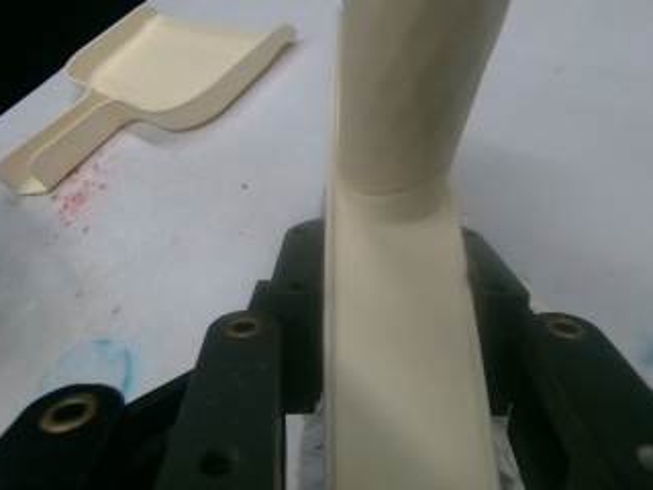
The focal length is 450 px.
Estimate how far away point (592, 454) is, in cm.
5.0
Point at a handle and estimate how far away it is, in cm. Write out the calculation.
Location: (37, 166)
Edges: (10, 187), (116, 103)
Span in the image = √((116 − 10)² + (187 − 103)²) = 135 px
Real span ≈ 8.4 cm
Distance = focal length × real span ÷ span in the image = 450 × 8.4 ÷ 135 = 28.0 cm
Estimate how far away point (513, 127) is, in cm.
19.7
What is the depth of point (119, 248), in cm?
22.7
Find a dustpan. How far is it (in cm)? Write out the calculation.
Location: (166, 68)
Edges: (7, 184), (224, 27)
Span in the image = √((224 − 7)² + (184 − 27)²) = 268 px
Real span ≈ 18.3 cm
Distance = focal length × real span ÷ span in the image = 450 × 18.3 ÷ 268 = 30.7 cm
